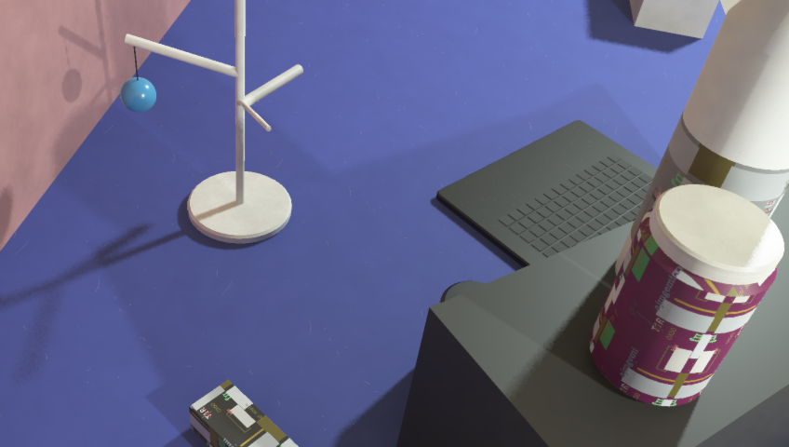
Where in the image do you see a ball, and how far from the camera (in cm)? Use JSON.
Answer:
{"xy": [138, 94], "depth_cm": 89.1}

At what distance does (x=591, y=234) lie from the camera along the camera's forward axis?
104.9 centimetres

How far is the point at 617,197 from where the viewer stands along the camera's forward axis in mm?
1114

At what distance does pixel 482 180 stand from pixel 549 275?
46.1 centimetres

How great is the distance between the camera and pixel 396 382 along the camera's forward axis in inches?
33.29

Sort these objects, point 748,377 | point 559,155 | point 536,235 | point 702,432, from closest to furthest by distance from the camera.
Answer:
point 702,432
point 748,377
point 536,235
point 559,155

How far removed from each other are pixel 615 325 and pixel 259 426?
14.11 inches

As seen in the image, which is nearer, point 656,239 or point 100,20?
point 656,239

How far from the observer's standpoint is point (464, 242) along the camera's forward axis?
1023 millimetres

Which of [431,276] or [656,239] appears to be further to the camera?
[431,276]

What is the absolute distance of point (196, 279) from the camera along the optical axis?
916 millimetres

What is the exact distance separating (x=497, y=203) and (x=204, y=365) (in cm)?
45.1

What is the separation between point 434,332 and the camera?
61.7 cm

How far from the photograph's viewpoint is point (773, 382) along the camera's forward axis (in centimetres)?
60.1

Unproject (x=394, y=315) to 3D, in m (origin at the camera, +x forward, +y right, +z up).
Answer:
(0.915, 0.001, -0.106)

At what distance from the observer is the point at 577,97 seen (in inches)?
52.21

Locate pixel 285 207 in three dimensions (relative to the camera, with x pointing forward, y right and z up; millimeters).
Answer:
(1008, -139, 21)

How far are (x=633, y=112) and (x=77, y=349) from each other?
930 millimetres
